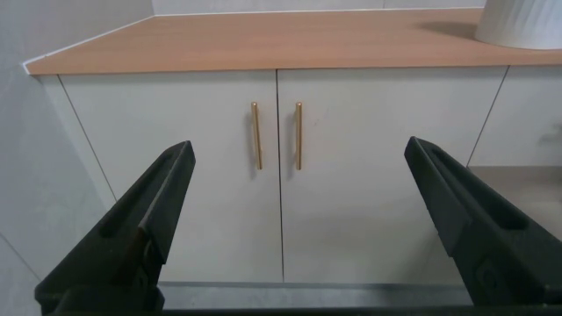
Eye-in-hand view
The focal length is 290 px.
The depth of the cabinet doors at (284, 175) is 62 cm.
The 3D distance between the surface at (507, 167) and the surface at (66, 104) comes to 90 cm.
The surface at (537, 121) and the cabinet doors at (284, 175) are 50 cm apart.
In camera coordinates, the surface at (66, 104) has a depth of 54 cm.
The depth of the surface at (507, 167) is 61 cm.
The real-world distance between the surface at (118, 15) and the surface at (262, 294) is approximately 90 cm.
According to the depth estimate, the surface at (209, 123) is 55 cm from the camera.
